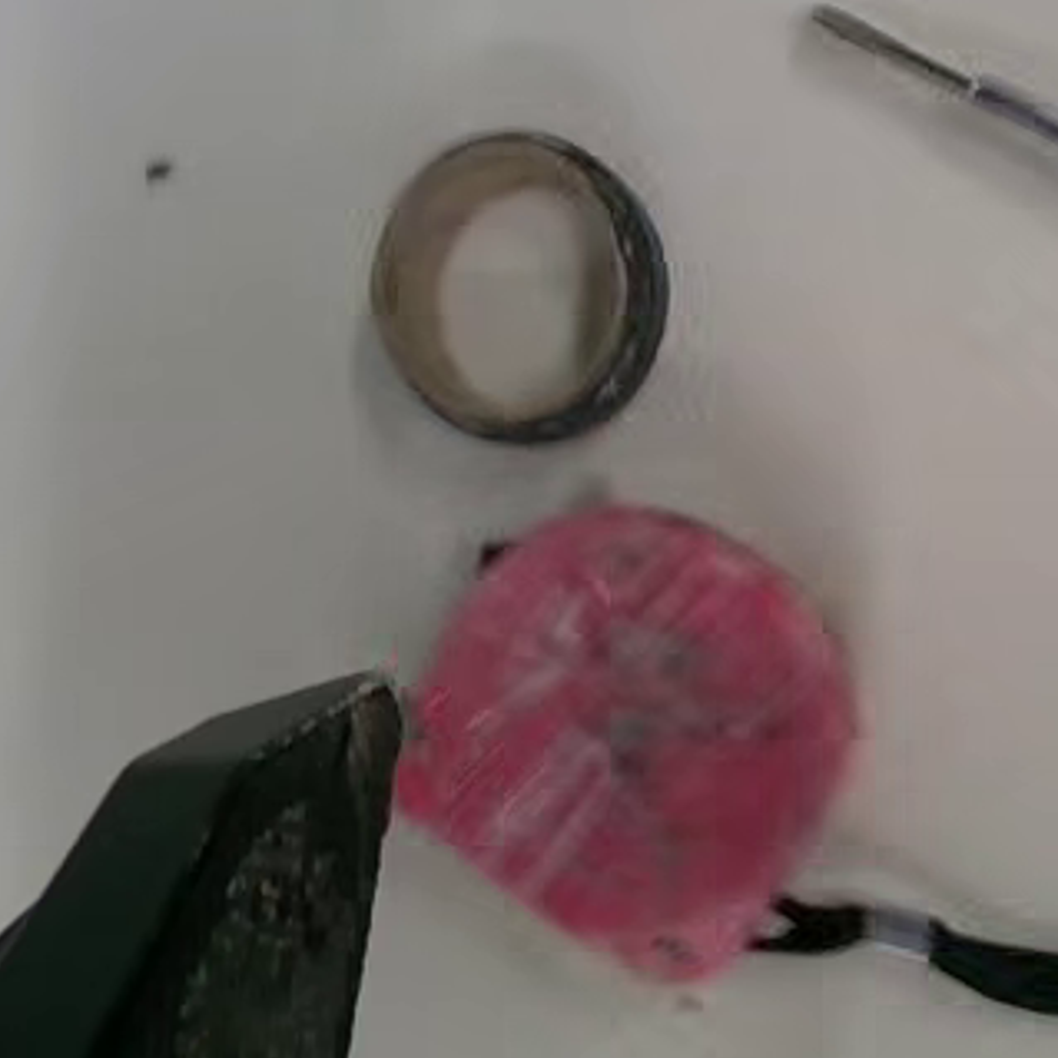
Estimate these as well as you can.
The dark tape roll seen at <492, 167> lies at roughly 6.7 inches from the camera.
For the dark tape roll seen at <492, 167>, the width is 1.6 inches.
